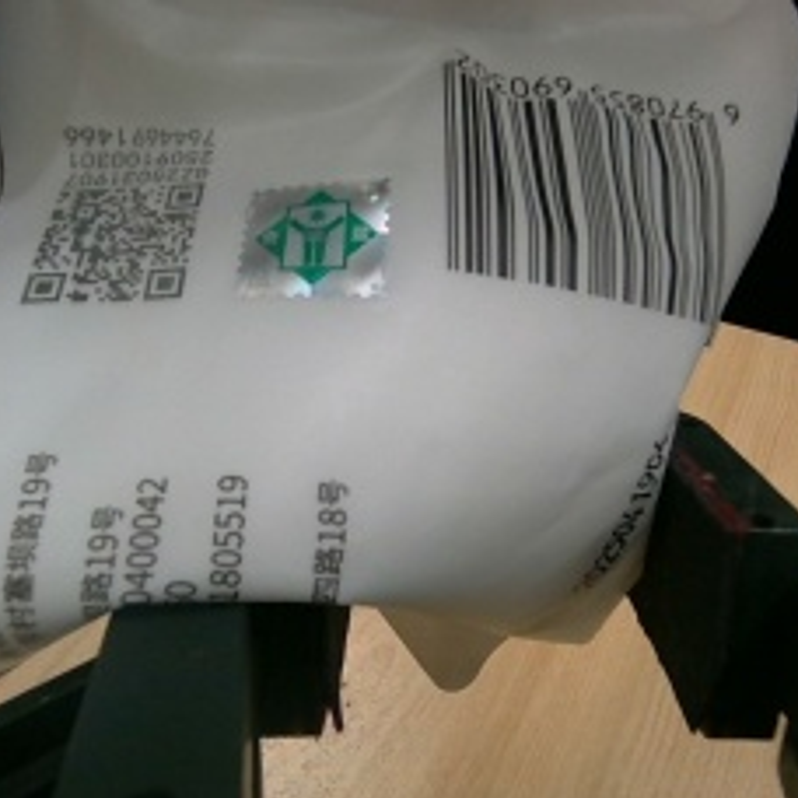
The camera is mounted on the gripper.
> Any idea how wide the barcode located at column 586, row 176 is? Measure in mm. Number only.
29
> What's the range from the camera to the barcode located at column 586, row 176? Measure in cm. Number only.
7.6
